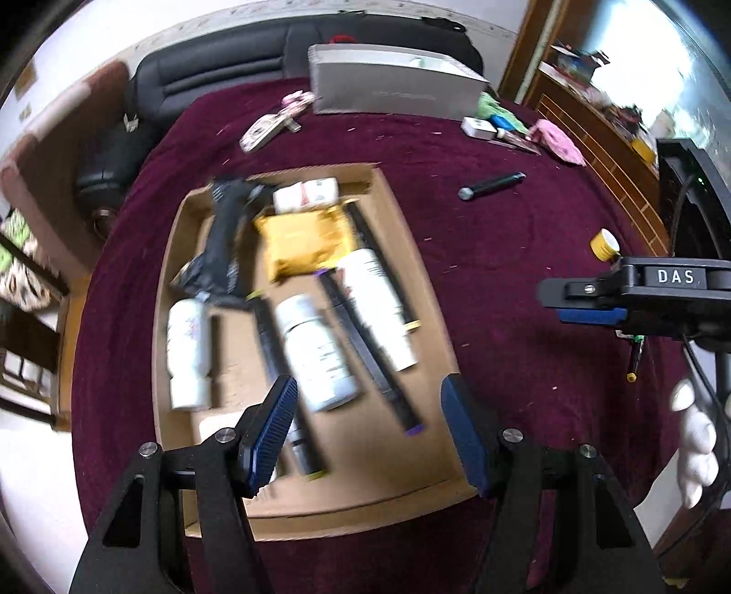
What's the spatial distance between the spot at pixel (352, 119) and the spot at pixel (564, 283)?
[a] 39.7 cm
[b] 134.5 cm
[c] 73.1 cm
[a]
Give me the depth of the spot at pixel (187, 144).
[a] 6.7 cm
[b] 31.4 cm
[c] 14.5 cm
[b]
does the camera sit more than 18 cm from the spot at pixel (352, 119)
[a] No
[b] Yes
[b]
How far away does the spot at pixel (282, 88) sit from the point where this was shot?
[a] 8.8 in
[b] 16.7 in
[b]
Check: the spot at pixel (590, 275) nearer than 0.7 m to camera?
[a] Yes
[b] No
[a]
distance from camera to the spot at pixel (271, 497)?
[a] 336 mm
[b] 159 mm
[b]
